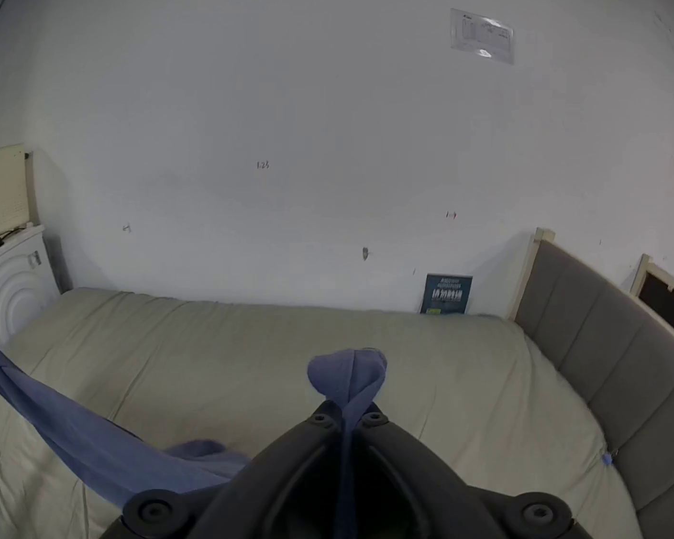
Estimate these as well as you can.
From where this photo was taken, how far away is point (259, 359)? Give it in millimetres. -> 662 millimetres
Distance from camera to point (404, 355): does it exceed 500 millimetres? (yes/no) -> yes
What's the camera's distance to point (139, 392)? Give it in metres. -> 0.504 metres
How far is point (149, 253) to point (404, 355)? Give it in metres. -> 1.045 metres
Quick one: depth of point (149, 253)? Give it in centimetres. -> 96.4 centimetres
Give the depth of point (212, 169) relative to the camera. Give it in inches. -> 32.5 inches
